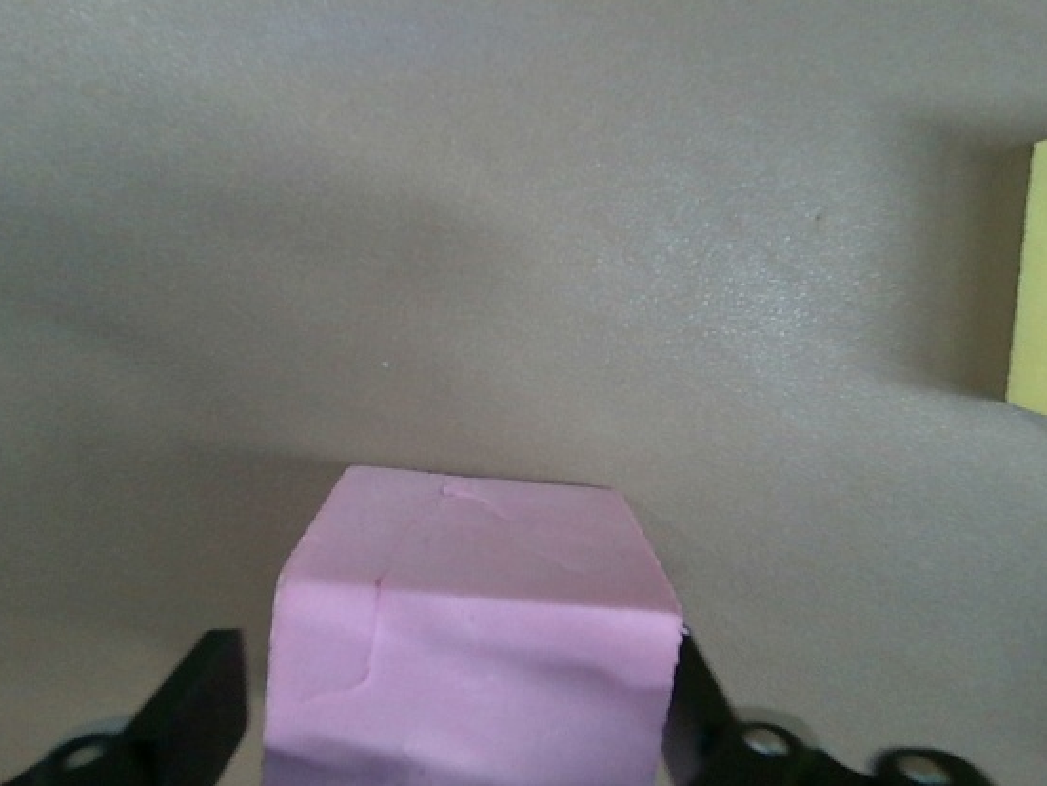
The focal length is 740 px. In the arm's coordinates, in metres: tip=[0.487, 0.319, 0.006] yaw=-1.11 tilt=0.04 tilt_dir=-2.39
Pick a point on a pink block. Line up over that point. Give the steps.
Pink block: pixel (469, 665)
Where the gripper would land: (448, 640)
Offset right in the image ~ 0.007 m
Offset up in the image ~ 0.025 m (as if seen from straight overhead; perspective puts the point's pixel below the landing spot)
Image right, in the arm's axes = (cos(yaw), sin(yaw)) = (cos(-1.11), sin(-1.11)) = (0.445, -0.896)
Image up, in the arm's axes = (-sin(yaw), cos(yaw)) = (0.896, 0.445)
Move = offset right * image right + offset up * image up = 0.007 * (0.445, -0.896) + 0.025 * (0.896, 0.445) = (0.026, 0.005) m
Goal = tip + move = (0.487, 0.319) + (0.026, 0.005) = (0.513, 0.324) m
Length of the move = sqrt(0.026**2 + 0.005**2) = 0.026 m
Already lined up (within 0.02 m)? 0.026 >= 0.02, so no
